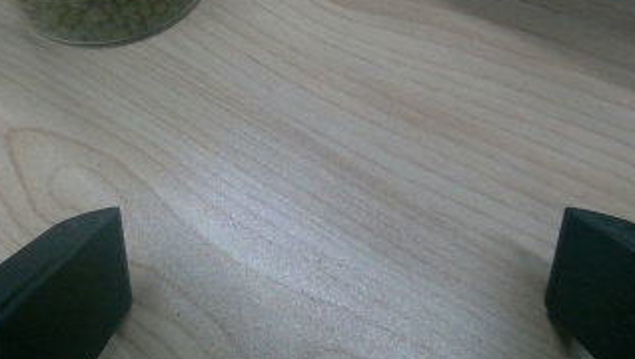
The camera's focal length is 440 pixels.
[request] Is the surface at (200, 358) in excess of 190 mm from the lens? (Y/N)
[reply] N
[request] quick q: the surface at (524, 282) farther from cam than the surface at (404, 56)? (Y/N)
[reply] N
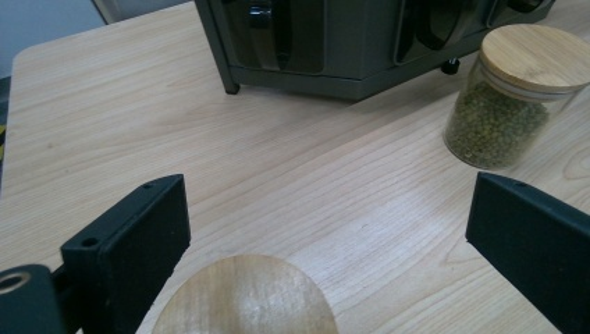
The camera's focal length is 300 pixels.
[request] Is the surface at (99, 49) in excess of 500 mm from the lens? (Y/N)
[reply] N
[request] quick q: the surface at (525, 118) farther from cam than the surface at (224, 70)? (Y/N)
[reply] N
